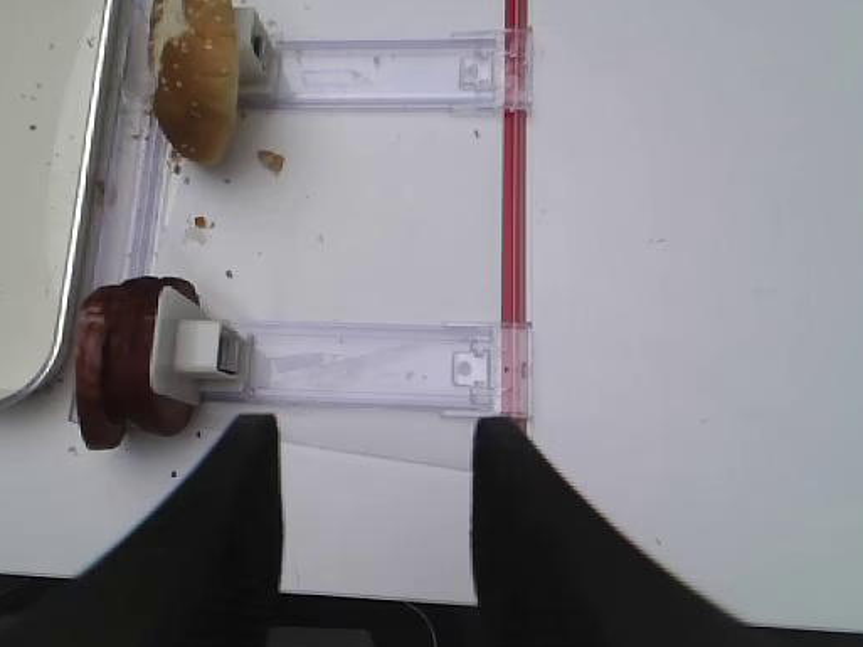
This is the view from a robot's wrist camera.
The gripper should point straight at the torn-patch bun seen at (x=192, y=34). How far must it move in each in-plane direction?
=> 6.8 cm to the left / 3.7 cm up.
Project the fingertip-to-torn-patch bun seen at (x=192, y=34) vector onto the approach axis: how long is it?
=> About 21.9 cm.
